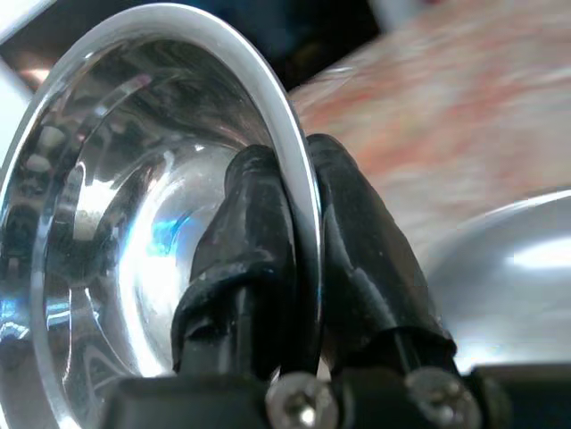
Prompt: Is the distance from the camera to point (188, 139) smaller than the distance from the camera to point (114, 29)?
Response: No

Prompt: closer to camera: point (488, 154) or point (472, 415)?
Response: Point (472, 415)

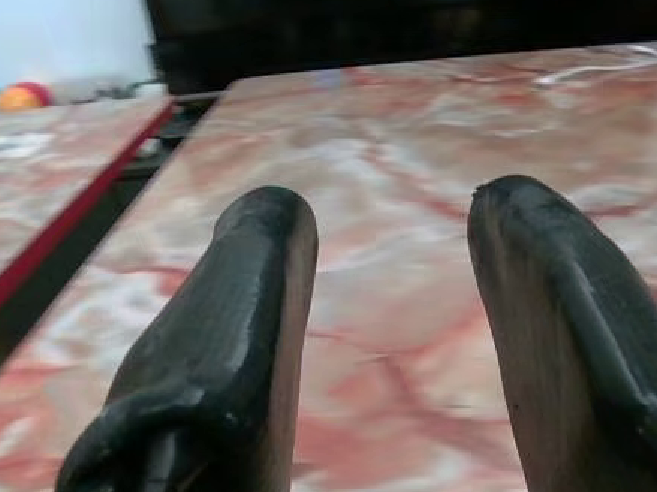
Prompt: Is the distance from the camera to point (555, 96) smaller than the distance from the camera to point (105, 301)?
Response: No

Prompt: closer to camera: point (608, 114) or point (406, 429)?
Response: Point (406, 429)

